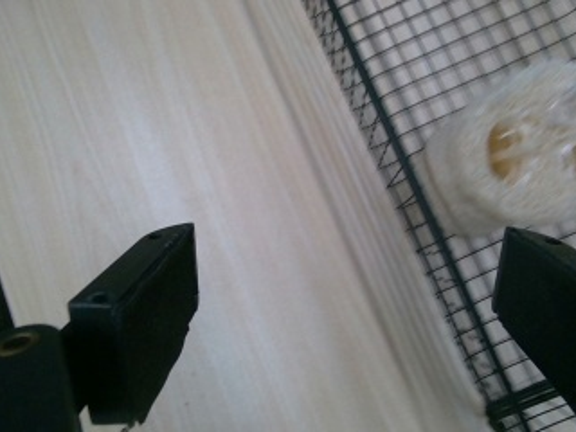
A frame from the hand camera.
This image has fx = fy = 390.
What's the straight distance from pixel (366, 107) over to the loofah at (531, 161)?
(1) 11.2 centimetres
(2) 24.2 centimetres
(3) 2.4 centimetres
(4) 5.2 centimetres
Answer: 1
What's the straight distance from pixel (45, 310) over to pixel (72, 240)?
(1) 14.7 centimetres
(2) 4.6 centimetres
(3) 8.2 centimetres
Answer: 2
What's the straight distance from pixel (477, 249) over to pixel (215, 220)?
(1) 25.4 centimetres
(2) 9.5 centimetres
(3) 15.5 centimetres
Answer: 3
